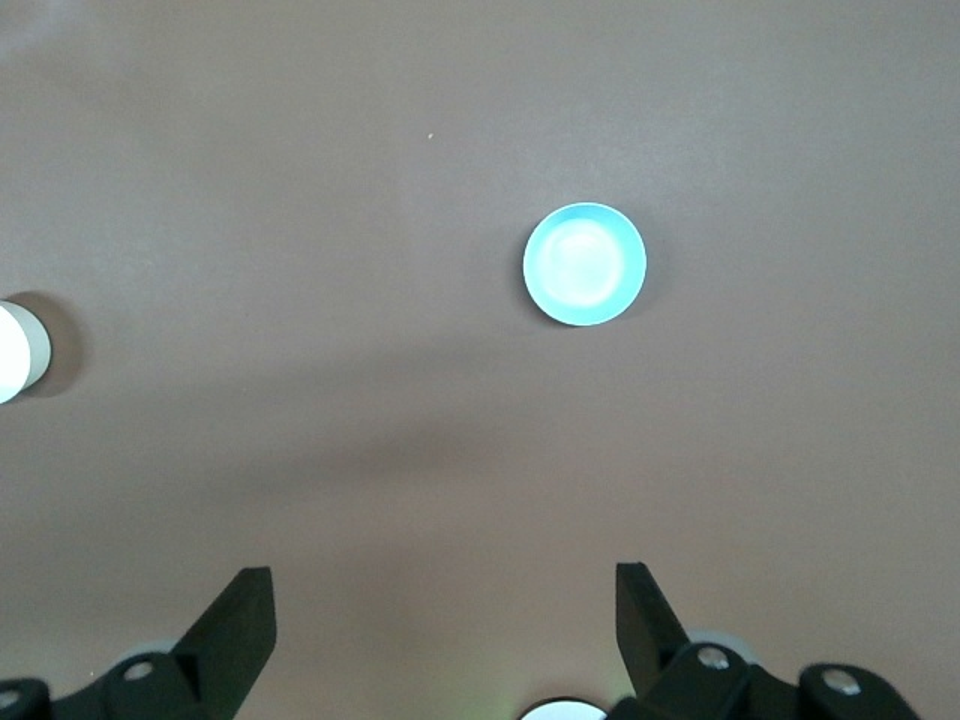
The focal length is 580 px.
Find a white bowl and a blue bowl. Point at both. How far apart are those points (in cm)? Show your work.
White bowl: at (17, 350), depth ~ 60.6 cm
Blue bowl: at (585, 264), depth ~ 60.9 cm
Gap across the image ~ 60.5 cm
Depth gap = 60.9 - 60.6 = 0.3 cm
Straight-line distance = sqrt(gap across the image**2 + depth gap**2) = sqrt(60.5**2 + 0.3**2) = 60.5 cm
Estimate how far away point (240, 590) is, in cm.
13.4
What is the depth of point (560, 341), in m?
0.63
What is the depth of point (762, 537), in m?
0.66
